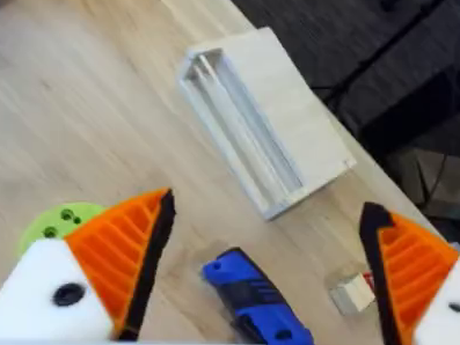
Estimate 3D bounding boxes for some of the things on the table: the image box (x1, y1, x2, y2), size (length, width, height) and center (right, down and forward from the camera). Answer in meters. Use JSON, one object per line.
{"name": "small wooden block", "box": [329, 274, 375, 315], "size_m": [0.033, 0.028, 0.032], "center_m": [0.125, 0.128, 0.434]}
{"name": "small wooden block", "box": [178, 28, 356, 220], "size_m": [0.185, 0.110, 0.053], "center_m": [0.039, -0.055, 0.464]}

